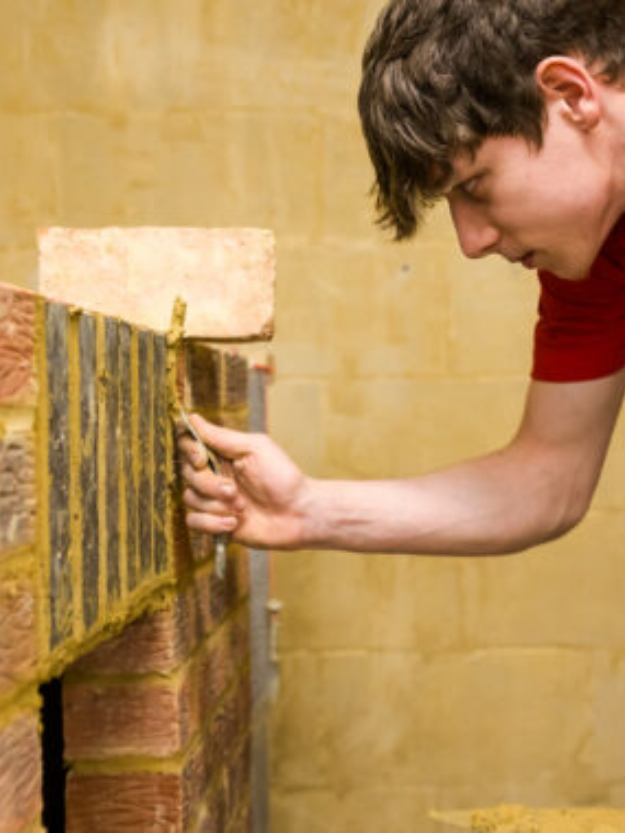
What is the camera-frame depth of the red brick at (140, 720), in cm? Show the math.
Opposite edges: (63, 718), (201, 712)
Physical size across the line of sight ≈ 18.1 cm
Size in the image = √((201 - 63)² + (718 - 712)²) = 138 px
Focal length ≈ 1080 px
Depth = focal length · physical size / size in the image = 1080 · 18.1 / 138 = 141.7 cm
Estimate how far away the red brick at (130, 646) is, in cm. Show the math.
Opposite edges: (70, 674), (190, 599)
Physical size across the line of sight ≈ 18.8 cm
Size in the image = √((190 - 70)² + (674 - 599)²) = 142 px
Depth = focal length · physical size / size in the image = 1080 · 18.8 / 142 = 143.0 cm
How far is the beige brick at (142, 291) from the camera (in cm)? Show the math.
Opposite edges: (37, 281), (276, 286)
Physical size across the line of sight ≈ 33.4 cm
Size in the image = √((276 - 37)² + (286 - 281)²) = 239 px
Depth = focal length · physical size / size in the image = 1080 · 33.4 / 239 = 150.9 cm
